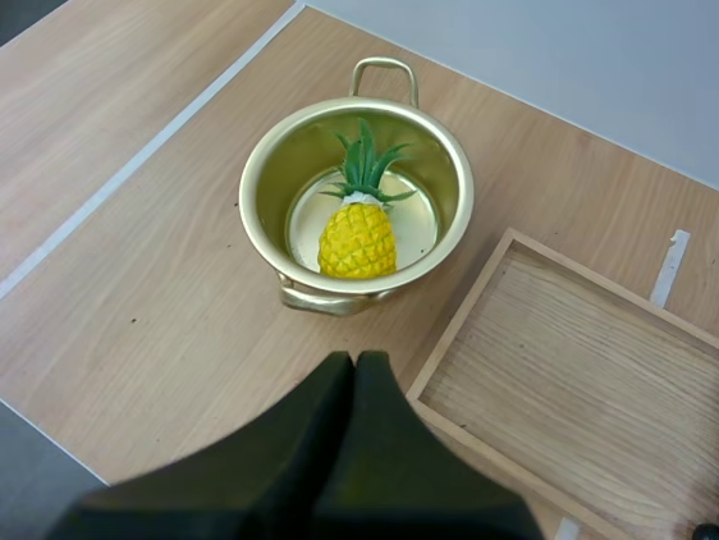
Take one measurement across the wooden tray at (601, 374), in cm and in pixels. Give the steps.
Physical span ≈ 15.7 cm
Edge pixels: (544, 496), (647, 302)
Span in the image = √((647 - 544)² + (496 - 302)²) = 220 px
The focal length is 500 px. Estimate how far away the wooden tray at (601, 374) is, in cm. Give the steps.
Distance = focal length × physical span / span in the image = 500 × 15.7 / 220 = 35.7 cm
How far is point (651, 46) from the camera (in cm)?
37.4
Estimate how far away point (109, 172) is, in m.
0.435
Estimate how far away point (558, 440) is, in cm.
33.5
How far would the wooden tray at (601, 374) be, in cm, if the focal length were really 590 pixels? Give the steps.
Distance = focal length × physical span / span in the image = 590 × 15.7 / 220 = 42.1 cm
